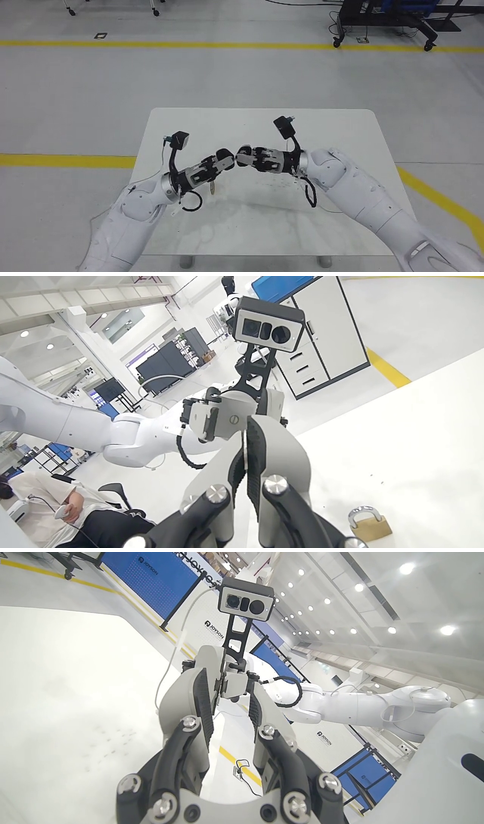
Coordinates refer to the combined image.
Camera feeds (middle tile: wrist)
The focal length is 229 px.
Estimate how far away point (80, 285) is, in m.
5.216
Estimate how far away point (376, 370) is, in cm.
206.4
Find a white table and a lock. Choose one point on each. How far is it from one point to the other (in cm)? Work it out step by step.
White table: at (456, 458), depth ≈ 30.5 cm
Lock: at (370, 524), depth ≈ 28.7 cm
Offset across the image ≈ 15.7 cm
Depth offset = 30.5 − 28.7 = 1.8 cm
Total distance = √(offset across the image² + depth offset²) = √(15.7² + 1.8²) = 15.8 cm
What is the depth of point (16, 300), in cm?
400.4
